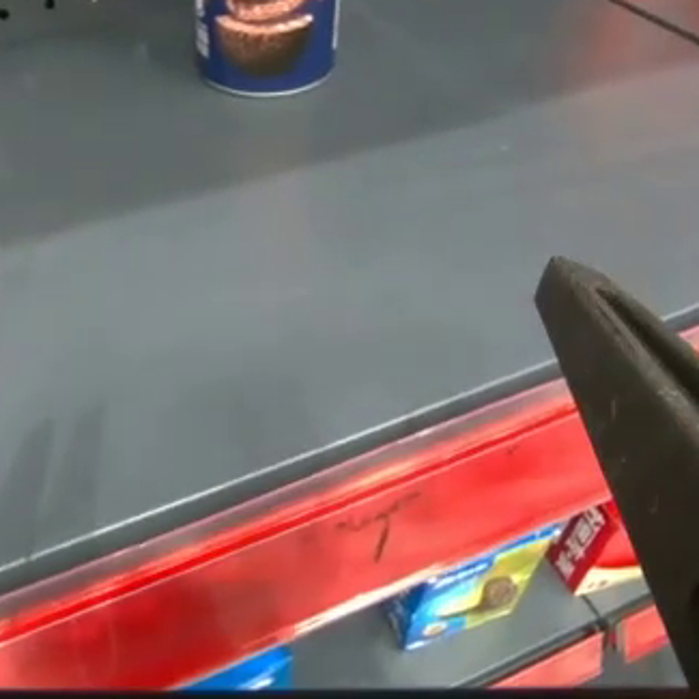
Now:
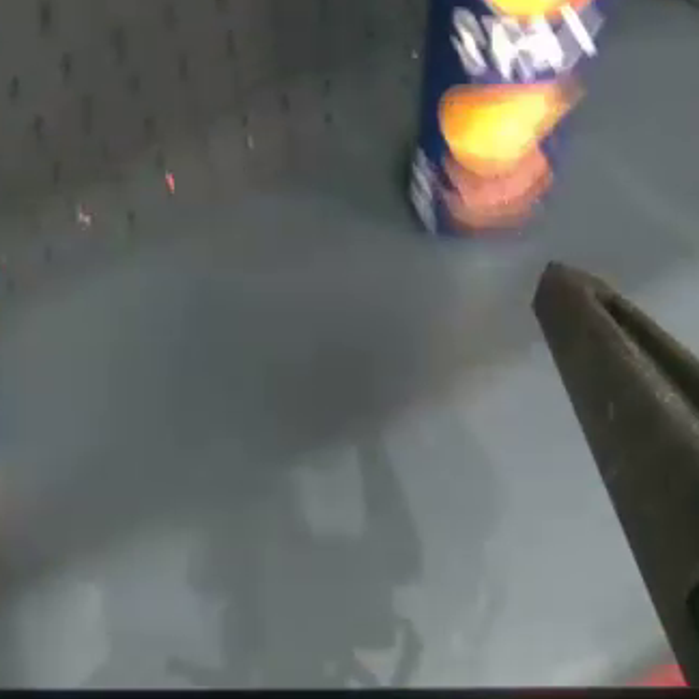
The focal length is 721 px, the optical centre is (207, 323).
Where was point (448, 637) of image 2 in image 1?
[77, 412]
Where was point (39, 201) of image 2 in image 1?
out of view
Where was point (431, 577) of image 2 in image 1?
[82, 354]
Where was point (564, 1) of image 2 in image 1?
out of view
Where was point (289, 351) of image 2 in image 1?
[15, 157]
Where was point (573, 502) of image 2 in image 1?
[273, 297]
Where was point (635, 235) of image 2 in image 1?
[414, 96]
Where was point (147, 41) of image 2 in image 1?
out of view
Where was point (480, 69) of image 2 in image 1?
out of view
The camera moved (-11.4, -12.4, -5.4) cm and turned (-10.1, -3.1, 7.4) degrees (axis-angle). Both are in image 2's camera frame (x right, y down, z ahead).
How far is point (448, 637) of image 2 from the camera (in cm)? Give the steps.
Match in image 1: (77, 412)
Lens distortion: small
With the camera's turn undone = (77, 412) rotated by (10.1, 3.1, -7.4) degrees = (122, 298)
Parallax in y = 298 − 637 = -339 px
Pixels from centre = 298 − 323 = -25 px
Depth = (focal length × move down − pixels from centre × move ahead) ÷ parallax = (721 × (-12.4) − (-25) × (-5.4)) ÷ (-339) = (-8940.4 − 135) ÷ (-339) = -9075.4 ÷ (-339) = 26.8 cm
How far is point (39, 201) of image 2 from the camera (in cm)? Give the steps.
Match in image 1: out of view, so can't triangulate
Estimated depth ≈ 35.1 cm
